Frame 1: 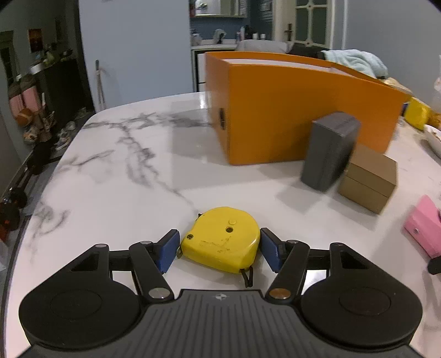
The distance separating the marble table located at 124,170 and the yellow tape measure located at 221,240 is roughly 17.1 cm.
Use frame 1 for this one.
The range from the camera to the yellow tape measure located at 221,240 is 13.7 cm.
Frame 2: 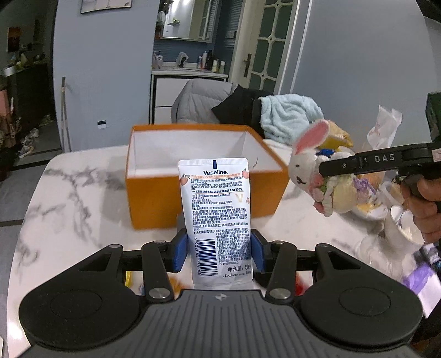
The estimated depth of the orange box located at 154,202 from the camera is 31.6 cm.
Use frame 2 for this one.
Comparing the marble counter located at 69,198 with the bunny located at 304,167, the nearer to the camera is the bunny.
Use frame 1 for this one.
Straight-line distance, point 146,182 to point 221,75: 14.7 cm.
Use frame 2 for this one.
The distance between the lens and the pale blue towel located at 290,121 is 77.3 cm.
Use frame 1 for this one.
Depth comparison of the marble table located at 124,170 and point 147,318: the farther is the marble table located at 124,170.
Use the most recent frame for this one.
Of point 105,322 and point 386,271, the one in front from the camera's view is point 105,322.
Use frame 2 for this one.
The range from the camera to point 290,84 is 121.4 cm.
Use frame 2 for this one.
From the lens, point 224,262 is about 13.5 cm away.
